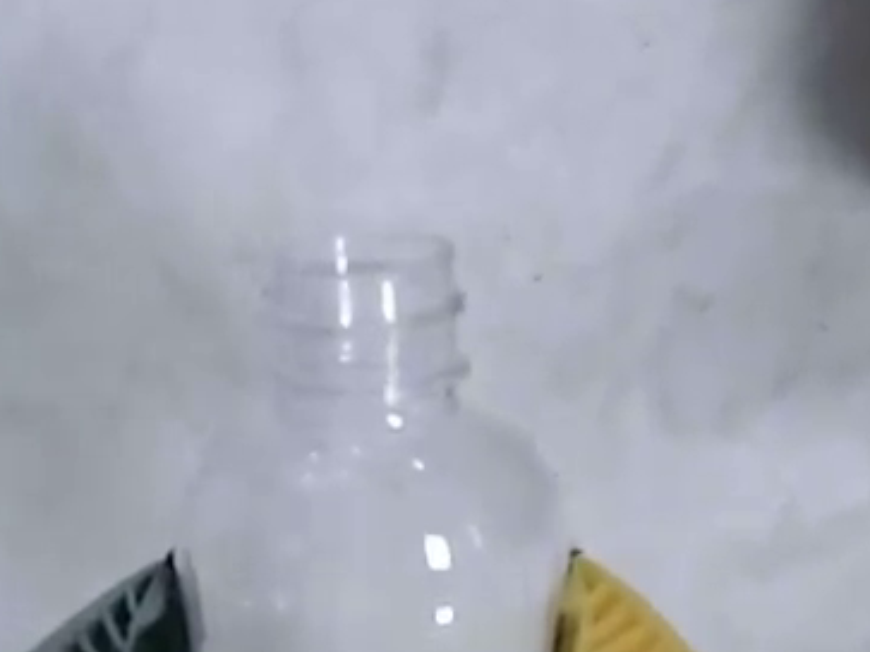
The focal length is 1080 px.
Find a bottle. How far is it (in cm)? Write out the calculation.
Position in the image: (375, 550)
Edges: (200, 614), (550, 614)
Apparent span = 550 - 200 = 350 px
Real span ≈ 3.9 cm
Depth = focal length · real span / apparent span = 1080 · 3.9 / 350 = 12.0 cm
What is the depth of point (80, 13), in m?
0.172
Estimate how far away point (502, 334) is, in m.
0.177
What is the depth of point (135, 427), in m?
0.179
